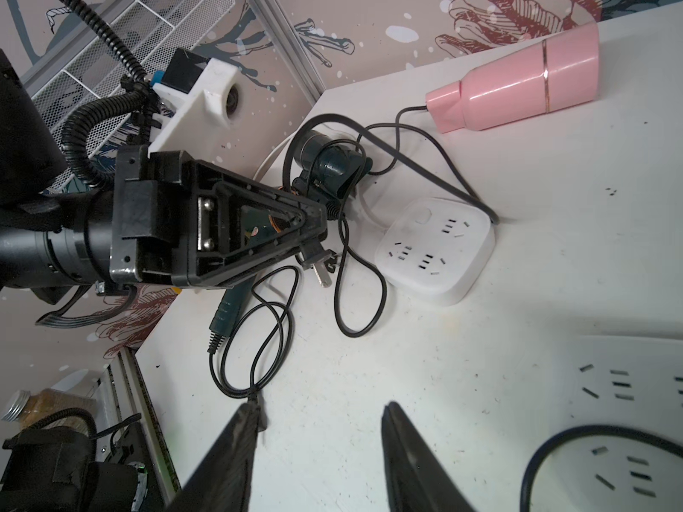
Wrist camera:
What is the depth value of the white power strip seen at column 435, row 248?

280 mm

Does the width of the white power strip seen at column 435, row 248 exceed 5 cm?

yep

